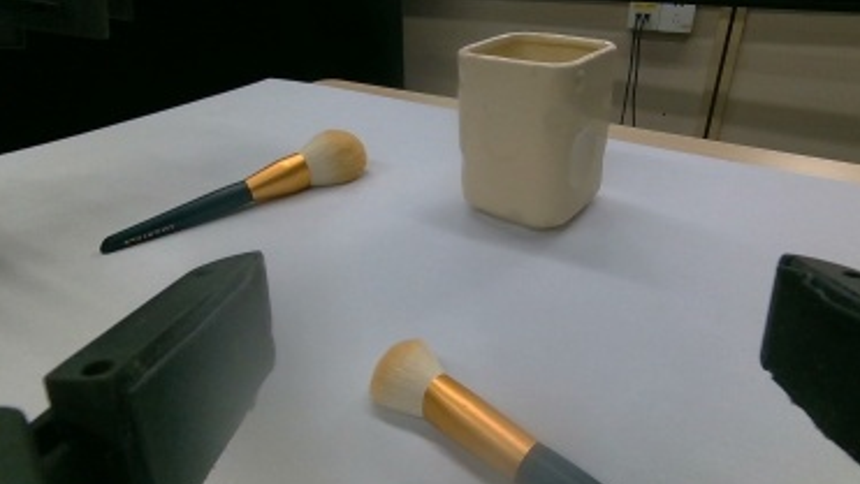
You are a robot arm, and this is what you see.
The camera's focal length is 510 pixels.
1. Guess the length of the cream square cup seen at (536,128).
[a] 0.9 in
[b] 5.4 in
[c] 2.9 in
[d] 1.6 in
[b]
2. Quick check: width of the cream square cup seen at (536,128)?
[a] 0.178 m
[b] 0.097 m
[b]
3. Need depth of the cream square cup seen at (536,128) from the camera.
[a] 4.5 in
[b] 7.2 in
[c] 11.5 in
[c]
